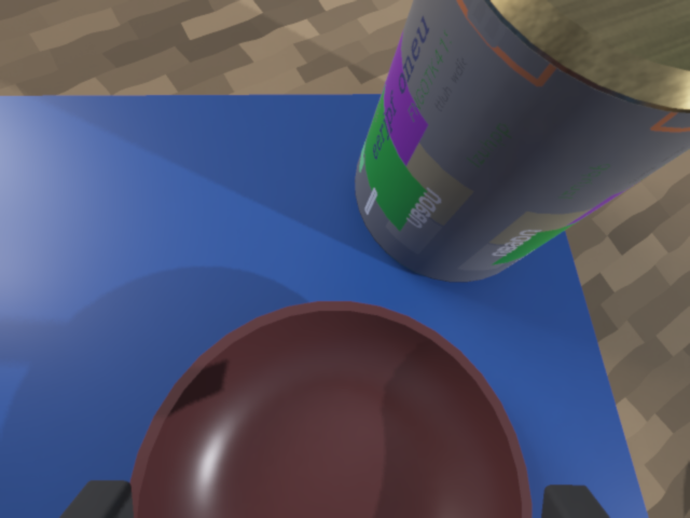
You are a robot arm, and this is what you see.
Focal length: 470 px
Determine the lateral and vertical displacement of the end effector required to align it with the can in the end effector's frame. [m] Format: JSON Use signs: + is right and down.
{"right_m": 0.035, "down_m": -0.075}
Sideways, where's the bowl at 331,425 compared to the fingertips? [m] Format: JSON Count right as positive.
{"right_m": -0.003}
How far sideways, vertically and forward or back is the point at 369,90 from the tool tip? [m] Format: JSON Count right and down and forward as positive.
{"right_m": 0.012, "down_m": -0.099, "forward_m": 0.126}
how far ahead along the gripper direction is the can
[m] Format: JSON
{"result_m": 0.010}
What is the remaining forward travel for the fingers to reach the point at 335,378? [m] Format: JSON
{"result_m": 0.059}
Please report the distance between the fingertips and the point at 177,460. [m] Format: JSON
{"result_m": 0.057}
